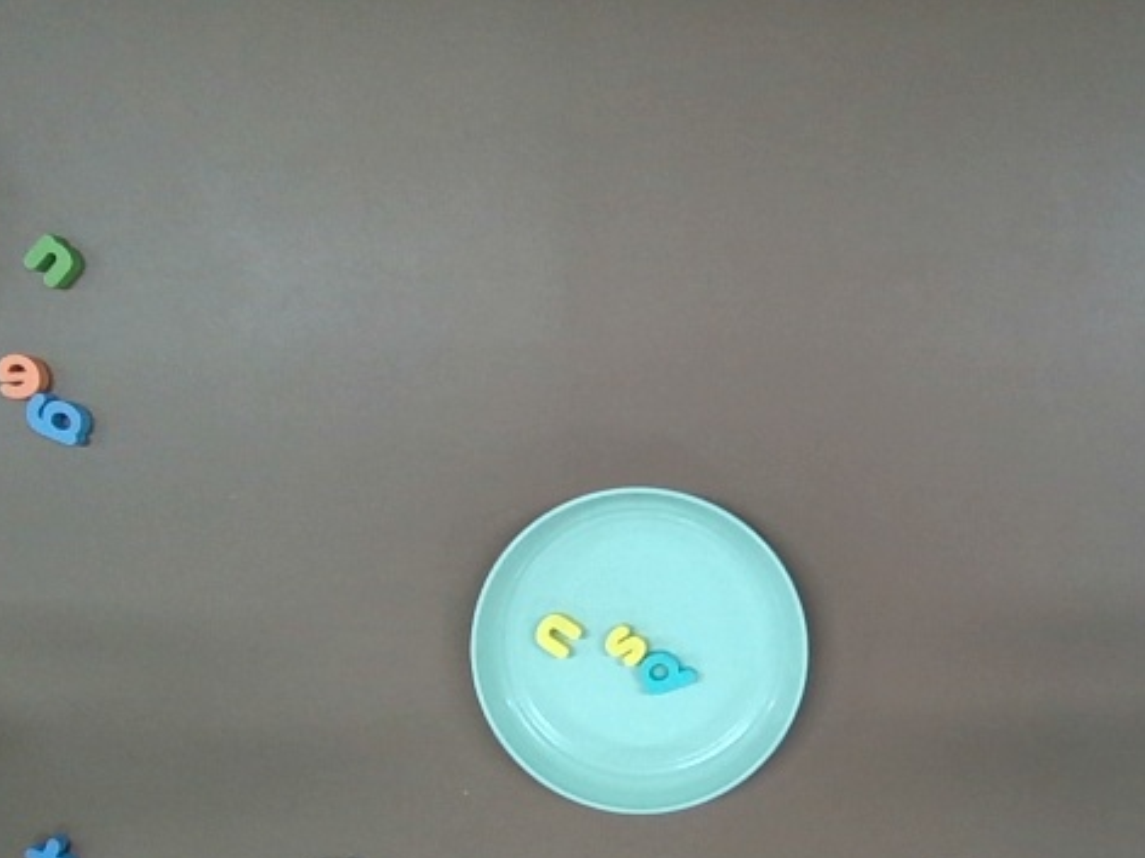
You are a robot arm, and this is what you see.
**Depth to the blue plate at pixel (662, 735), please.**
About 0.583 metres

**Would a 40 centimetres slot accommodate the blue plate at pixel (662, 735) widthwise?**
Yes

